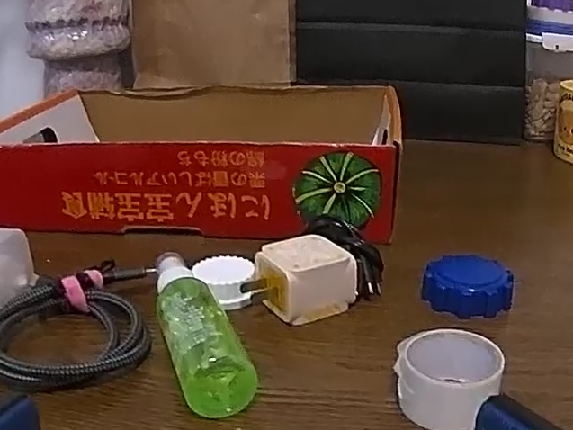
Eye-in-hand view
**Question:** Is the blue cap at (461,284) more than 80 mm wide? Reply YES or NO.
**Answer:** NO.

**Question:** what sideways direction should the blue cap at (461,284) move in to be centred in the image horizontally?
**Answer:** left

